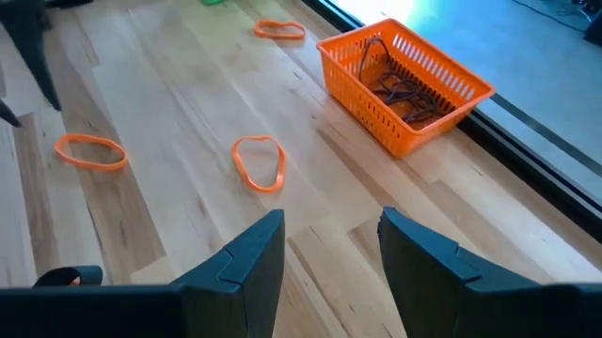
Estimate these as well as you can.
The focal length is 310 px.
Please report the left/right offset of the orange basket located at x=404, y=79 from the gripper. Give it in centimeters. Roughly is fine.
Looks like 11 centimeters to the right.
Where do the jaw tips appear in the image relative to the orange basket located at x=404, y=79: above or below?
In the image, the jaw tips are below the orange basket located at x=404, y=79.
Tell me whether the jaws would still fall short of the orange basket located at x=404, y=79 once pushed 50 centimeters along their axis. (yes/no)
No.
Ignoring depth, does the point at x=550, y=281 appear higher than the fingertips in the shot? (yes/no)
No.
